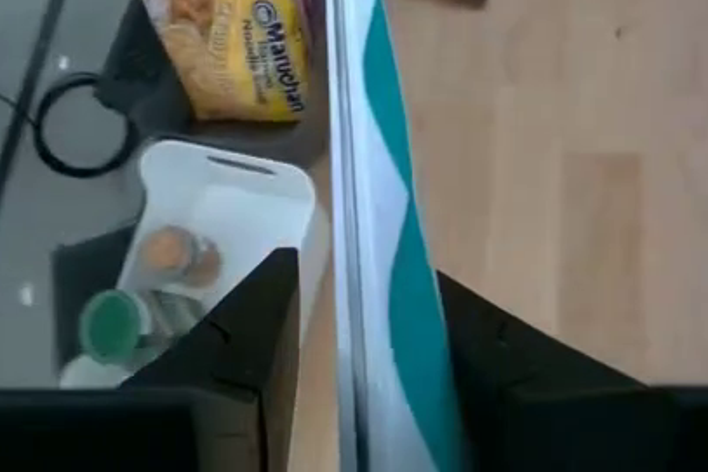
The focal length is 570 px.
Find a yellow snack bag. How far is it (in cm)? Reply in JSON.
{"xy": [225, 11], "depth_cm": 39.6}
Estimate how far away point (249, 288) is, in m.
0.085
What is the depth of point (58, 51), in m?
1.837
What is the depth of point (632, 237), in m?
0.358
